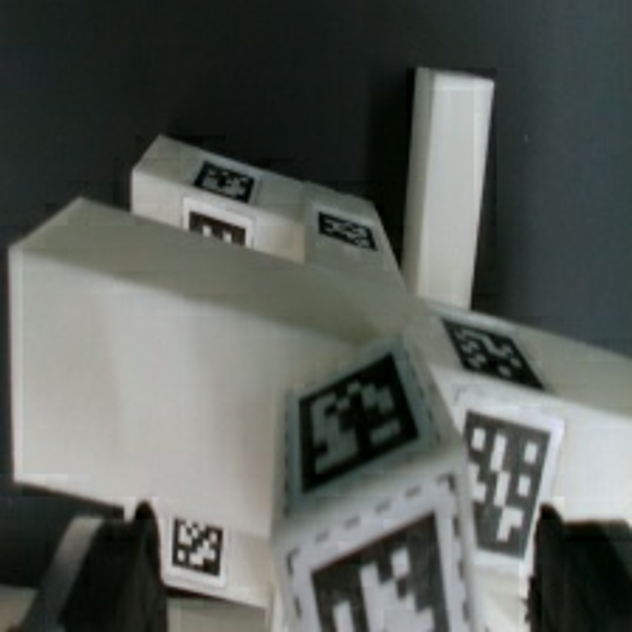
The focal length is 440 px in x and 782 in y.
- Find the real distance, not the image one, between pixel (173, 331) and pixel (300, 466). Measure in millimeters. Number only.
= 37
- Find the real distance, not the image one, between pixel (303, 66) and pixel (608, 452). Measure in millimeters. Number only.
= 130
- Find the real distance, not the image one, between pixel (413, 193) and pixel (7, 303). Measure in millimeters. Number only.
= 177
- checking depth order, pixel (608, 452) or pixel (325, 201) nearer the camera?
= pixel (608, 452)
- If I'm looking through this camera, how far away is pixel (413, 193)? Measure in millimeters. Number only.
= 177
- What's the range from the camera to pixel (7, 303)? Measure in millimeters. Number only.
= 195
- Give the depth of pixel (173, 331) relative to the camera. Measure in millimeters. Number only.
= 97
